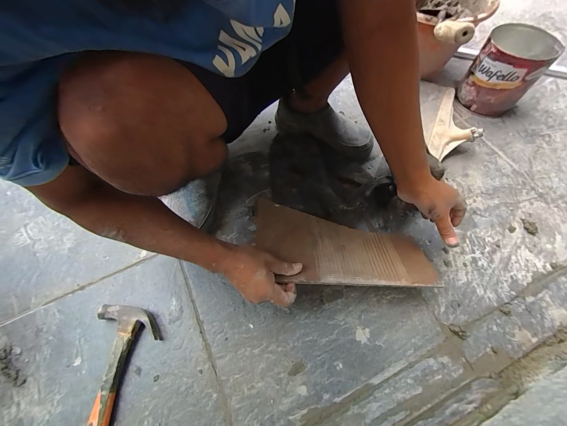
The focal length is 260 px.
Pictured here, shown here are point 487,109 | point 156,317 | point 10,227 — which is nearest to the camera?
point 156,317

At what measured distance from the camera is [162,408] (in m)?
0.437

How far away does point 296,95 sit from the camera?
629 mm

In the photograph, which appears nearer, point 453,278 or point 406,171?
point 406,171

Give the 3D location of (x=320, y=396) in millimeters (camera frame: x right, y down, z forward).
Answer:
(62, 307, 437)

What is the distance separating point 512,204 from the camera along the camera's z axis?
1.921 ft

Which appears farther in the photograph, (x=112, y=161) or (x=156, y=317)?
(x=156, y=317)

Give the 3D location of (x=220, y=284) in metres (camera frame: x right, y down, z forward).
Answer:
(-0.126, 0.144, 0.522)

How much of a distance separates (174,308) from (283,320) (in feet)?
0.700

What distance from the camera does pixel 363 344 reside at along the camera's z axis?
0.469 meters

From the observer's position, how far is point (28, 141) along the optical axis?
0.694 feet

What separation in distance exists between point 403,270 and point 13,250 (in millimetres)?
816

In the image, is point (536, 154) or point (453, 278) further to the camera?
point (536, 154)

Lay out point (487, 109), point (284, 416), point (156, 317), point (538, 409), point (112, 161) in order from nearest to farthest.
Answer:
point (112, 161) < point (538, 409) < point (284, 416) < point (156, 317) < point (487, 109)

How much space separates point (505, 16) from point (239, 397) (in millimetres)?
1483

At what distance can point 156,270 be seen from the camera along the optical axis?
1.799 ft

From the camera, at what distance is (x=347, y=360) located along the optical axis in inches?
18.06

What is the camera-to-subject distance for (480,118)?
70.9 centimetres

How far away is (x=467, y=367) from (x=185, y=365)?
0.494m

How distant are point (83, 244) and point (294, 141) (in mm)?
539

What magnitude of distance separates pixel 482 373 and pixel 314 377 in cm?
28.8

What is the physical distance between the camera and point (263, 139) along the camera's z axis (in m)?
0.692

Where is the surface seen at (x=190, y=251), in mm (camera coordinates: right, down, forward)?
(-135, 55, 377)
